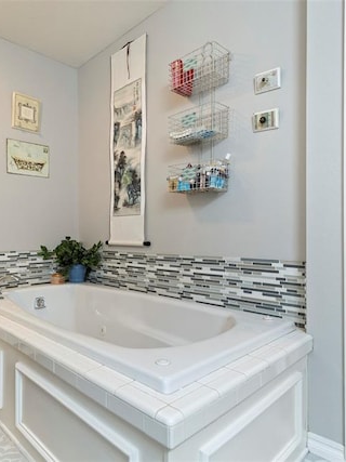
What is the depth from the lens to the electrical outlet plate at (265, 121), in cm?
156.4
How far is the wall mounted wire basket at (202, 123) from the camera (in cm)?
175.5
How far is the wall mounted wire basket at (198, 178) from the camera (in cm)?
168.4
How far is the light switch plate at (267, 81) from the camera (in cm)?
156.1
